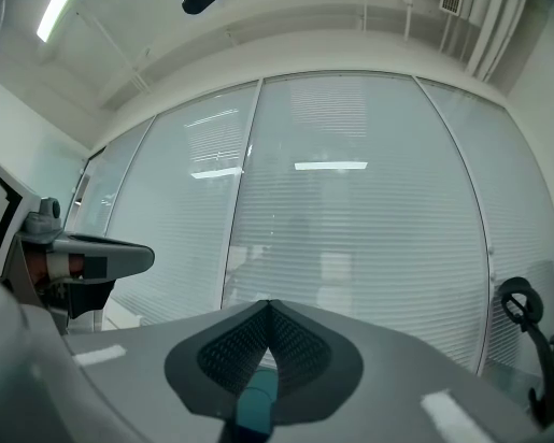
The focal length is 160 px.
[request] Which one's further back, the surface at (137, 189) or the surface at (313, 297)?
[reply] The surface at (137, 189).
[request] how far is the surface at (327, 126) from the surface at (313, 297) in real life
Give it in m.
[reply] 0.709 m.
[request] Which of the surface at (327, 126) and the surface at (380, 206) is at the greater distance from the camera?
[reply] The surface at (327, 126).
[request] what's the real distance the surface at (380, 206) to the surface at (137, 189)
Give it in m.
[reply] 1.313 m.
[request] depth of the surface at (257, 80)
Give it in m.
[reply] 0.914 m.
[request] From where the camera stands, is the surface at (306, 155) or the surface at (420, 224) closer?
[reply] The surface at (420, 224).
